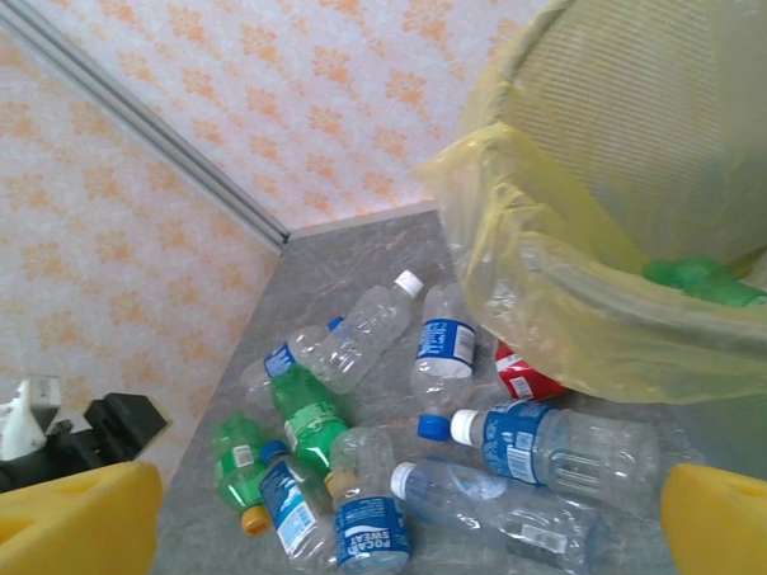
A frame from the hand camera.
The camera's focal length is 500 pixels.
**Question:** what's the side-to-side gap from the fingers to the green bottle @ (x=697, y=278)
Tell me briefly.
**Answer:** The left/right gap between the gripper fingers and the green bottle @ (x=697, y=278) measures 17.3 cm right.

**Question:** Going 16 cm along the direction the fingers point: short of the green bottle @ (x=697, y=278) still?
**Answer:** yes

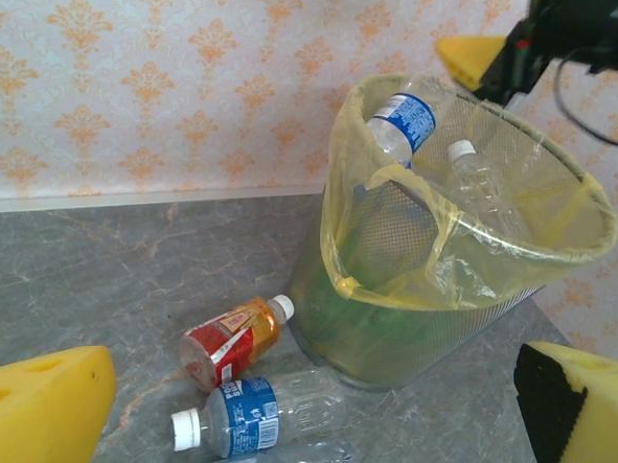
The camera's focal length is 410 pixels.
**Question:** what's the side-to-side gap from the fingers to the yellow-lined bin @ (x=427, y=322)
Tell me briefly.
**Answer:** The left/right gap between the gripper fingers and the yellow-lined bin @ (x=427, y=322) measures 10.3 cm right.

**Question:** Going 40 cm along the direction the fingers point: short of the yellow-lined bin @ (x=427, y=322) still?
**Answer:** no

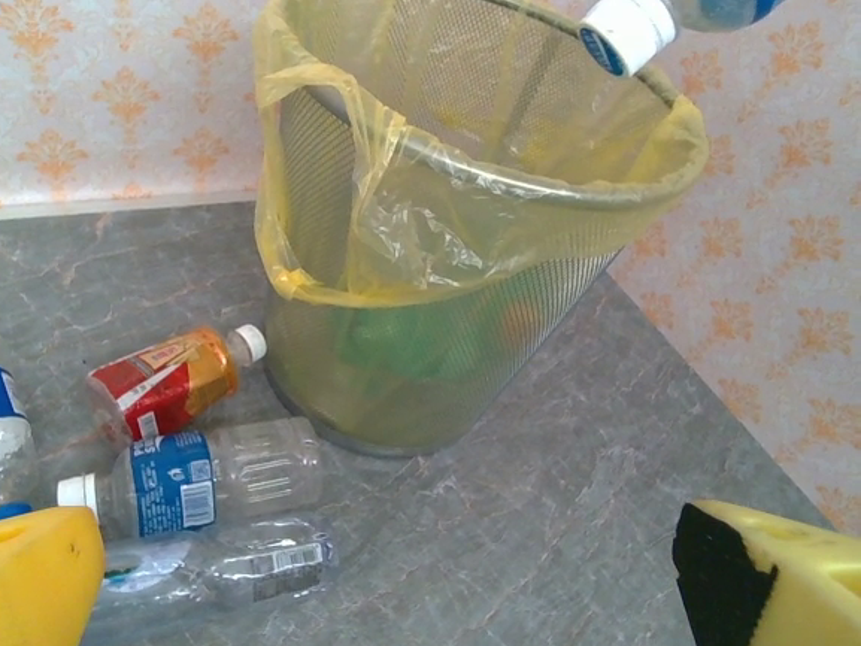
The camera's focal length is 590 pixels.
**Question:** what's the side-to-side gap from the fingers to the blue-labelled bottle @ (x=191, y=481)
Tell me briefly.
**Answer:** The left/right gap between the gripper fingers and the blue-labelled bottle @ (x=191, y=481) measures 11.7 cm left.

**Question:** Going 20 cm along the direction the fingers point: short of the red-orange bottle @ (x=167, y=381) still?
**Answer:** yes

